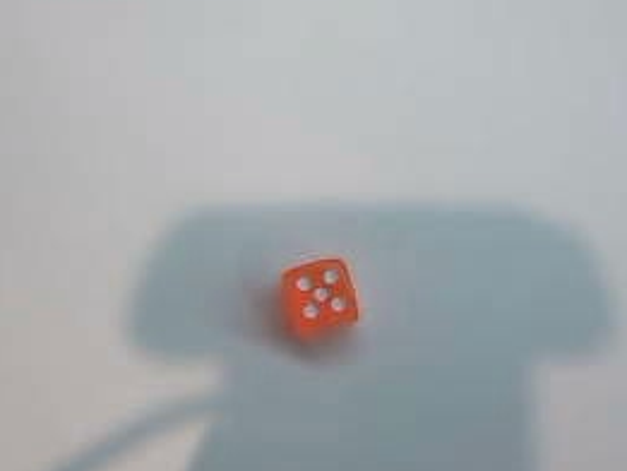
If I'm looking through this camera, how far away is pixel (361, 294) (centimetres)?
20.6 cm
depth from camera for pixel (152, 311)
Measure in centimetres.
20.4 cm
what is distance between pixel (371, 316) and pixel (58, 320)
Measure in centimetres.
5.8 cm
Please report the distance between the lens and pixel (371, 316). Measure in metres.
0.205 m
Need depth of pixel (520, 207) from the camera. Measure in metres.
0.210 m
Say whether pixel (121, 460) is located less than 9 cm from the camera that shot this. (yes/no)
no
